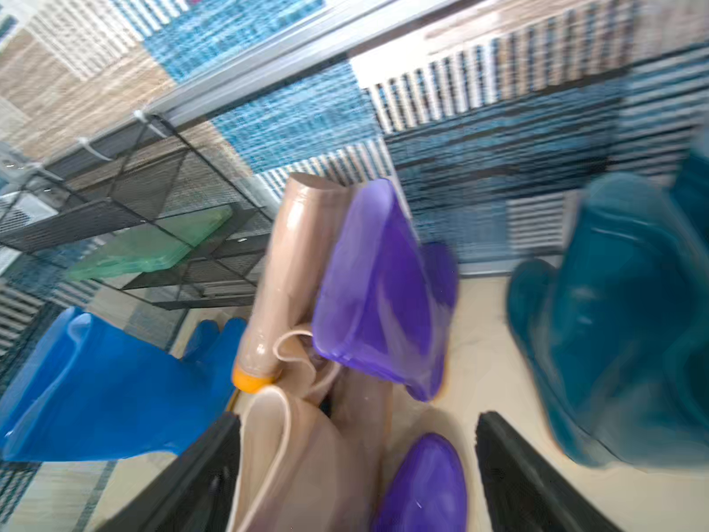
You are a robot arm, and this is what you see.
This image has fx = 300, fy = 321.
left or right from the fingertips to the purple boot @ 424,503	right
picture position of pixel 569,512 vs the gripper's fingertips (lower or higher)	lower
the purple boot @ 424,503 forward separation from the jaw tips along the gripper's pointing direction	12.2 centimeters
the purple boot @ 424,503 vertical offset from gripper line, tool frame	down: 27.8 centimeters
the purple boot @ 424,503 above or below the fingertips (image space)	below
